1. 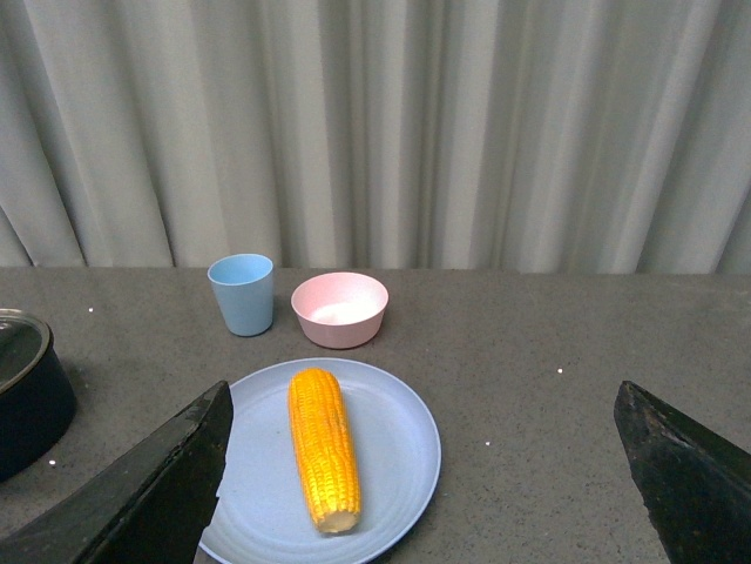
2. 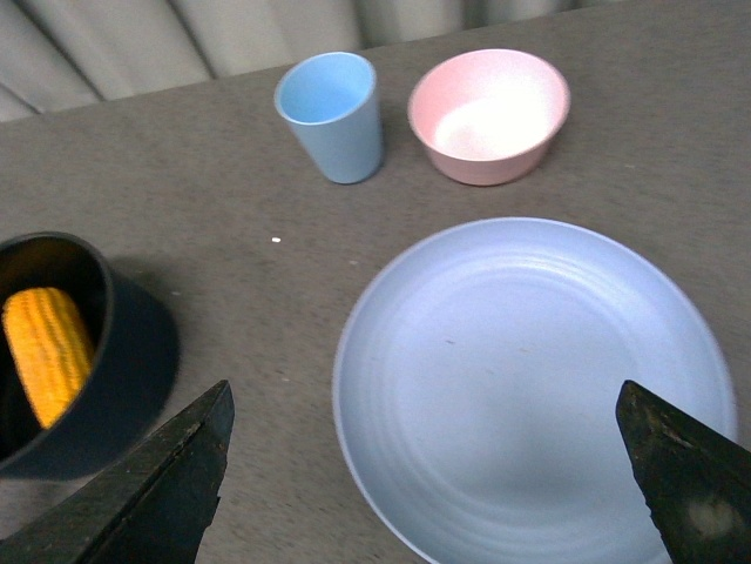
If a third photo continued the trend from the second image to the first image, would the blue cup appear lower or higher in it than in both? Lower
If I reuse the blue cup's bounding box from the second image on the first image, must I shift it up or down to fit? Down
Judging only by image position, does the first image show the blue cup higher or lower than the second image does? Lower
